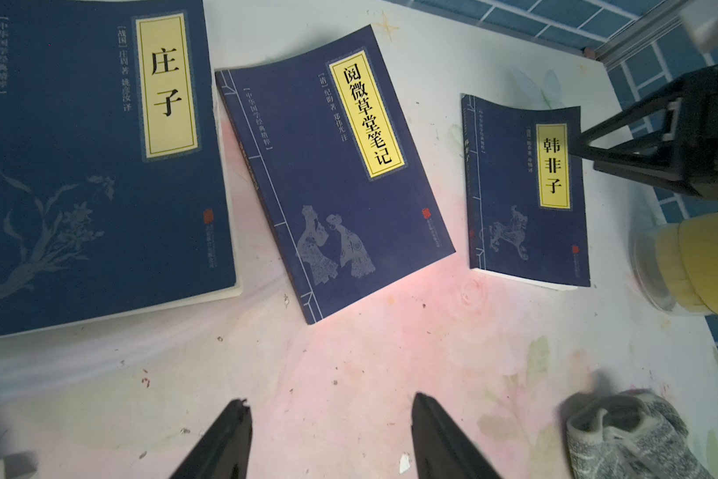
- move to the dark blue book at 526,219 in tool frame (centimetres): 20 right, 3 down, 21 forward
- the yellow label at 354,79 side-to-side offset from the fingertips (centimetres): 2 right
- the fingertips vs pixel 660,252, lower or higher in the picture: lower
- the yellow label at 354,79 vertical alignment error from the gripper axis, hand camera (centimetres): 8 up
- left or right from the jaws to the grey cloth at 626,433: right
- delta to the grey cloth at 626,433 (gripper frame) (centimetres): 26 right, 17 down, 9 forward
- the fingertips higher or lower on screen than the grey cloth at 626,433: higher
